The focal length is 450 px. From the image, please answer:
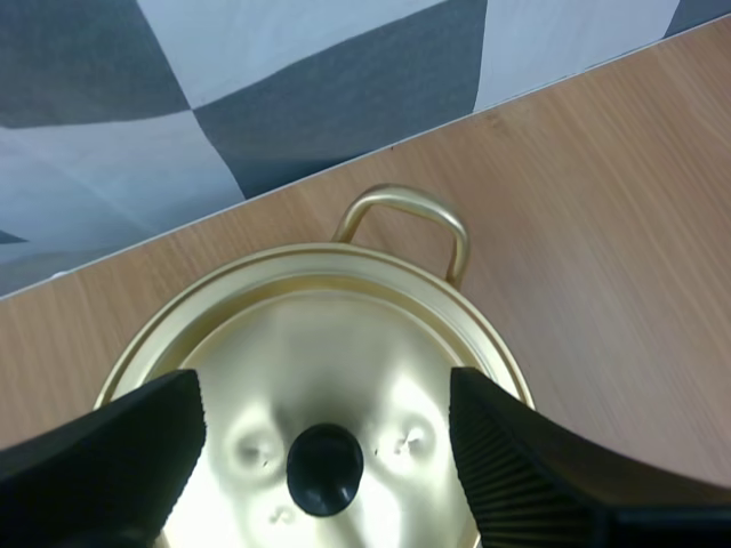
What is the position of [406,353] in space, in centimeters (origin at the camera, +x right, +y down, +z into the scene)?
(1.3, 3.3, 18.3)

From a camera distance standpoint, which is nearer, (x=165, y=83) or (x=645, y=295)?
(x=165, y=83)

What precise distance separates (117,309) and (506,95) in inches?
10.61

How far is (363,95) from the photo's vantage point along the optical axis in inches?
9.31

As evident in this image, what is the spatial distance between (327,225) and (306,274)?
8.7 cm

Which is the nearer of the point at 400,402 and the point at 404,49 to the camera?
the point at 400,402

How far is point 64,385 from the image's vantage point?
0.759 ft

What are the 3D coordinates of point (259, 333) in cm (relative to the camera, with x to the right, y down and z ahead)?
(-4.6, 2.5, 18.1)

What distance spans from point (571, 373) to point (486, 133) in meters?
0.16

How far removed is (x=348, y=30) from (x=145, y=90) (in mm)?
92

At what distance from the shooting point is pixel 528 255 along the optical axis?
0.877 ft

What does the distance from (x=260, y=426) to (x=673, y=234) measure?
269 millimetres

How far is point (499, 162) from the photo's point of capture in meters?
0.28

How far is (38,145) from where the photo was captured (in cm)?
19.5

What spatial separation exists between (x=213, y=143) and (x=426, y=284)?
0.13 meters

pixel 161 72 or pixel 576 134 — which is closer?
pixel 161 72

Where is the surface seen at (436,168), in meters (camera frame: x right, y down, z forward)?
(0.039, -0.065, 0.276)

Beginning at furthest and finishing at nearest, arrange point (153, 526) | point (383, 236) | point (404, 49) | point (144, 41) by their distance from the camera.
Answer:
point (383, 236) → point (404, 49) → point (144, 41) → point (153, 526)

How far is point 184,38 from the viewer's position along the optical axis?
16.8 centimetres

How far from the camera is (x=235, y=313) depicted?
7.14 inches

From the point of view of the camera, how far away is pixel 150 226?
0.31 meters

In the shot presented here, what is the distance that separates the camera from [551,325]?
10.16 inches

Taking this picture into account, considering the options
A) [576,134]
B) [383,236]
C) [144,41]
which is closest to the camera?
[144,41]
